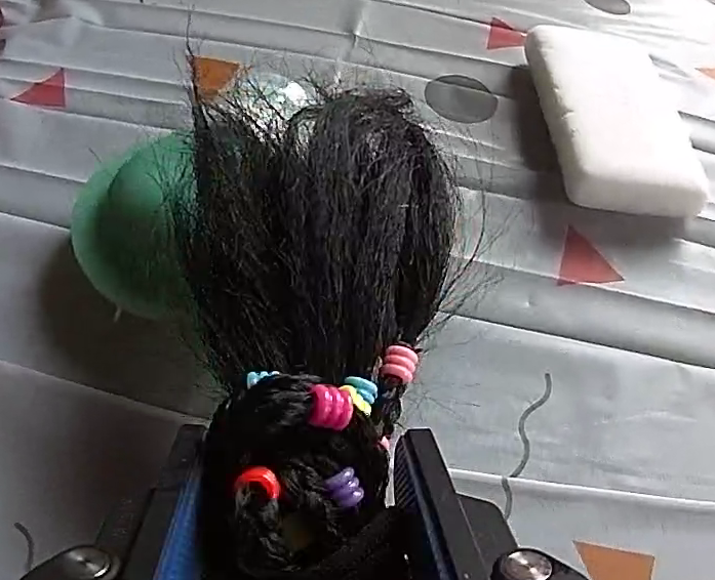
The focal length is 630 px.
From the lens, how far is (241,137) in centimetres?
13.8

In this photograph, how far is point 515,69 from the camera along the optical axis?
0.265 m

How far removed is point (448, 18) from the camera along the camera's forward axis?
28.5 cm

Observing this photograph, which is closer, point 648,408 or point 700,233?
point 648,408

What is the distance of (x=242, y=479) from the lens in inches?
3.95

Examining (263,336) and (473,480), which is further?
(473,480)

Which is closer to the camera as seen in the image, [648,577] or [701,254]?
[648,577]

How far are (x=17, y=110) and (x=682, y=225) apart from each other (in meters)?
0.273

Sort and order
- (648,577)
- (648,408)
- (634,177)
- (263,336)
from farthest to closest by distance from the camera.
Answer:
1. (634,177)
2. (648,408)
3. (648,577)
4. (263,336)

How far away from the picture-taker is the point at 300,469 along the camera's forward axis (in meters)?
0.104

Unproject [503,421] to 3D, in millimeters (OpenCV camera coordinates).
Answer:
(42, 37, 173)

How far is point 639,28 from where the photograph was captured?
0.298m

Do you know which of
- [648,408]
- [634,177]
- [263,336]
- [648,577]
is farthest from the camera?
[634,177]

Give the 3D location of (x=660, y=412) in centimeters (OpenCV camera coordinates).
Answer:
(9.4, 3.8, 17.7)

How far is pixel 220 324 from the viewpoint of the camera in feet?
0.424

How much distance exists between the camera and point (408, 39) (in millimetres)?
272

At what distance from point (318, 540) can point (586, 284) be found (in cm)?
13.9

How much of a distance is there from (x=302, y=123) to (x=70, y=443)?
10.6cm

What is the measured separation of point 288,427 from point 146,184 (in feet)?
0.344

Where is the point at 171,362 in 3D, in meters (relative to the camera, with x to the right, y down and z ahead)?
(-0.053, 0.021, 0.174)

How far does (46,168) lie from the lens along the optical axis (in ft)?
0.698

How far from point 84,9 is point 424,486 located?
0.948 ft

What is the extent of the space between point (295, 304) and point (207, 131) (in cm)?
5.0
